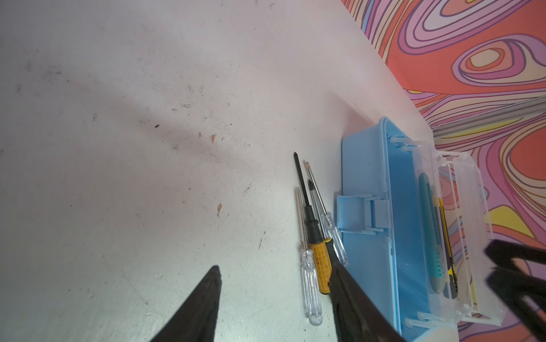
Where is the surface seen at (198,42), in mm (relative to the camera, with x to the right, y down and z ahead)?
(-78, -119, 193)

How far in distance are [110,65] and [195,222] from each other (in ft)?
0.43

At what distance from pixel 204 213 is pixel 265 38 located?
0.727 ft

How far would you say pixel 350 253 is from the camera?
26.3 cm

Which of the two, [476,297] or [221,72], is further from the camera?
[476,297]

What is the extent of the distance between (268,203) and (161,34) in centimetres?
18.2

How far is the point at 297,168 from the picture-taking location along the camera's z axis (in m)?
0.25

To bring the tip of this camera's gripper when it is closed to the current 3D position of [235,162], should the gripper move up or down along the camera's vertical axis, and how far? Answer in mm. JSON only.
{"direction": "up", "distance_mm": 56}

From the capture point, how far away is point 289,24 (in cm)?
29.1

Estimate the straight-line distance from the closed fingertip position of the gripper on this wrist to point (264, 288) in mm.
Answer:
119

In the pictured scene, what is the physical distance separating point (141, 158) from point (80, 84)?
0.194ft

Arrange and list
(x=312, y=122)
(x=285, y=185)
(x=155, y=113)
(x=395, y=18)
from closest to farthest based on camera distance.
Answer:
(x=155, y=113) < (x=285, y=185) < (x=312, y=122) < (x=395, y=18)

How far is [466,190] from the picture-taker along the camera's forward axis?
0.33 m

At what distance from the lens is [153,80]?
0.16 m

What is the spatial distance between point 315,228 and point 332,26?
0.37 metres

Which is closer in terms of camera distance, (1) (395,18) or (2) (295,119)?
(2) (295,119)

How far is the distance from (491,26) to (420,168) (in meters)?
0.45

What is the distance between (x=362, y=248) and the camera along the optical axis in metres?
0.25

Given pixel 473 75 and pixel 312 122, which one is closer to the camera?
pixel 312 122

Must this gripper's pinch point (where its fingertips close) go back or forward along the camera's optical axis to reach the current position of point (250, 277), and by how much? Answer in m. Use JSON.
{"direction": "forward", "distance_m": 0.093}

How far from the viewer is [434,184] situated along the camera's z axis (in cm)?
31.5

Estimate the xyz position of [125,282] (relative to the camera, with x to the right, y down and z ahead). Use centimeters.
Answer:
(-10.3, 7.3, 13.0)

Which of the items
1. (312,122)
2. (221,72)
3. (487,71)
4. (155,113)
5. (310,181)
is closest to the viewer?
(155,113)

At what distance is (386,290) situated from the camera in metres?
0.22

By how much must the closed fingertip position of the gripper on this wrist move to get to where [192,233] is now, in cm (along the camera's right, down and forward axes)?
(-6.9, 0.1, 6.7)

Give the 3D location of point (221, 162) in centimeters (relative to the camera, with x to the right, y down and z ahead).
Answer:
(-5.3, -0.5, 18.8)

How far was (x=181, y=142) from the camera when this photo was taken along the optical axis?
16.7cm
